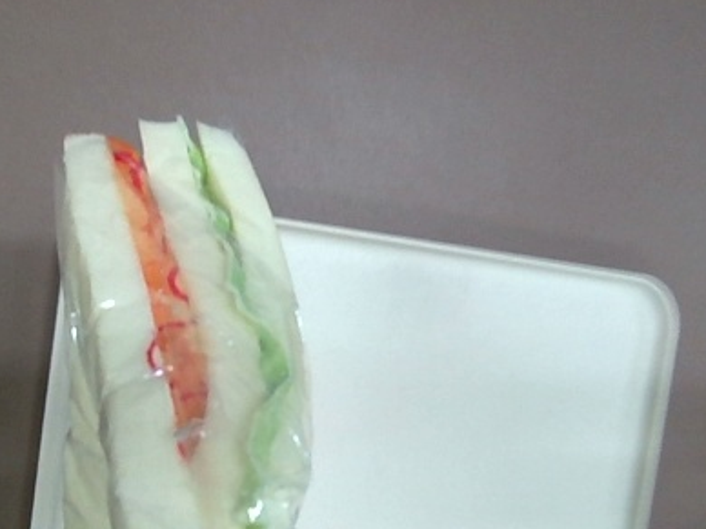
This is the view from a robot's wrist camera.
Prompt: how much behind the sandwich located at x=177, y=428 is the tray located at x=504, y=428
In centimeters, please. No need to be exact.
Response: 33 centimeters

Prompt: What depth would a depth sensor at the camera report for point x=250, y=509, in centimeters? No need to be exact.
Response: 11 centimeters

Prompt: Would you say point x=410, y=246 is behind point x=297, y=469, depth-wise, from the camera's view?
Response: yes

